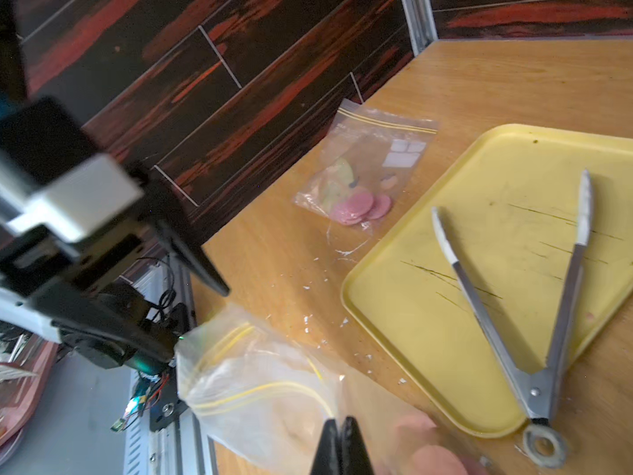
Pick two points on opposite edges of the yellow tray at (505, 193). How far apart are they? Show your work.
True size ≈ 22.7 cm
Edges: (445, 173), (613, 313)
Apparent size = √((613 − 445)² + (313 − 173)²) = 219 px
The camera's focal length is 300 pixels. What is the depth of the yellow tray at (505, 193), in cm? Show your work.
Depth = focal length × true size / apparent size = 300 × 22.7 / 219 = 31.1 cm
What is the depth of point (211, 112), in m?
0.602
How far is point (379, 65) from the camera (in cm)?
71.2
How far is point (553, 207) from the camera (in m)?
0.301
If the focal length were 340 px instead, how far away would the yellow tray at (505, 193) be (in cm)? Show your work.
Depth = focal length × true size / apparent size = 340 × 22.7 / 219 = 35.2 cm
